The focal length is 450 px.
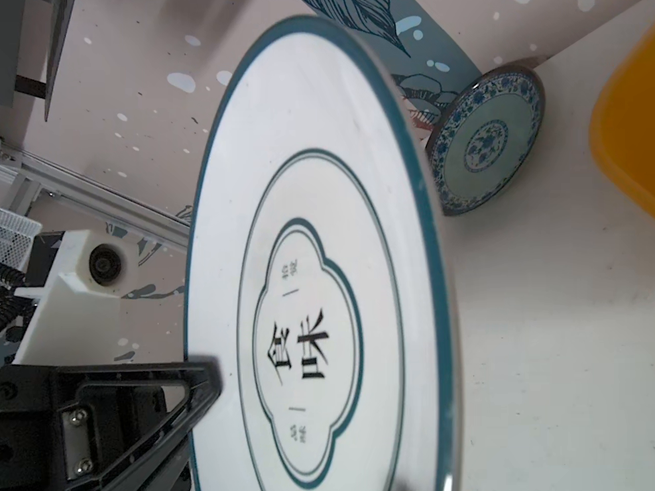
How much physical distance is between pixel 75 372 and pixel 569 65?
423 mm

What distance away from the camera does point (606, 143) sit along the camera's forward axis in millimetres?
243

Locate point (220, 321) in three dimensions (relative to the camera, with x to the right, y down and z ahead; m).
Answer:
(-0.045, 0.032, 0.207)

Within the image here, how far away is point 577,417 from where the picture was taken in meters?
0.260

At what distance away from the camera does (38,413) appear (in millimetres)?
218

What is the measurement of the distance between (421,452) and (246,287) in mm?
126

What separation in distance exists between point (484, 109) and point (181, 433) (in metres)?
0.398

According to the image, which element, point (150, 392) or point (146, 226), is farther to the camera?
point (146, 226)

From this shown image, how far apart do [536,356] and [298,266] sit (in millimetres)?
228

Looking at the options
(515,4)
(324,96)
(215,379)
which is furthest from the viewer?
(515,4)

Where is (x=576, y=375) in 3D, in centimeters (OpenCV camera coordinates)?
(16.7, 8.2, 27.1)

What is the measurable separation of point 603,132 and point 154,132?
0.610 metres

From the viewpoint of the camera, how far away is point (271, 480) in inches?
6.26

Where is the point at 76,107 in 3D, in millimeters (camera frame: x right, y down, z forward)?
(-331, -171, 691)

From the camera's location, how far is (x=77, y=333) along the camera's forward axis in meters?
0.260

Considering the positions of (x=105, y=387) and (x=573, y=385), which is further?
(x=573, y=385)

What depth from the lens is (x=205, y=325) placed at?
220mm

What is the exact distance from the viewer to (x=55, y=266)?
0.851ft

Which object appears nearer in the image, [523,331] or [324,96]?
[324,96]

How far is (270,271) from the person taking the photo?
17.5 cm

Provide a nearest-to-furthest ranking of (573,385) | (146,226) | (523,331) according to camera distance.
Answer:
(573,385), (523,331), (146,226)

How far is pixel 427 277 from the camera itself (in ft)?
0.245

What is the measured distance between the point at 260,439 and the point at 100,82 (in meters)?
0.592
